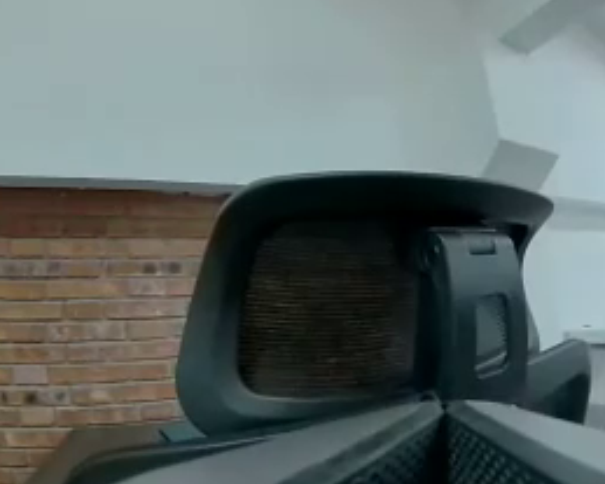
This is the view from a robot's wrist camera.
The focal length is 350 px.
Along the camera's viewing axis, the spot at column 174, row 132 is one thousand forty-six millimetres out.
Along the camera's viewing axis, the spot at column 356, row 122 is one thousand one hundred seventy-seven millimetres out.
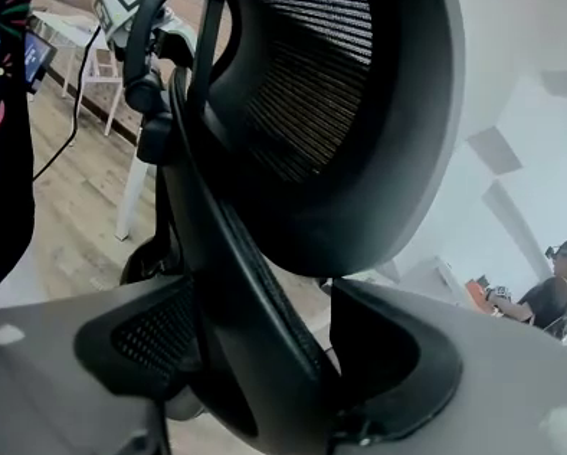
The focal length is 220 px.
Along the camera's viewing axis, the spot at column 127, row 125 is one thousand three hundred sixty-eight millimetres out.
Along the camera's viewing axis, the spot at column 117, row 255 is nine hundred sixty-four millimetres out.
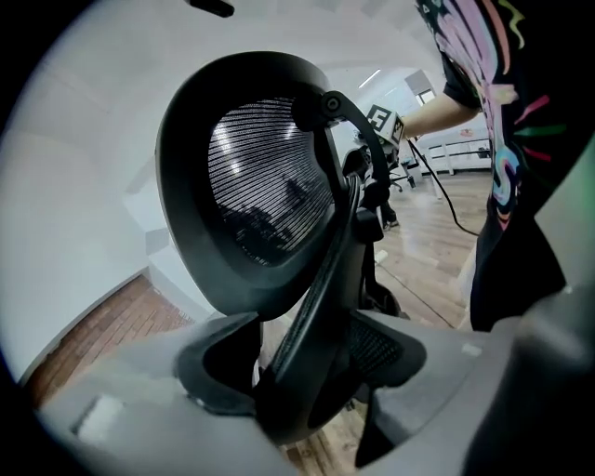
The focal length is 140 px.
Along the camera's viewing axis, the spot at column 188, row 309 is one thousand fifty-four millimetres out.
Along the camera's viewing axis, the spot at column 171, row 268 is one thousand twenty-six millimetres out.
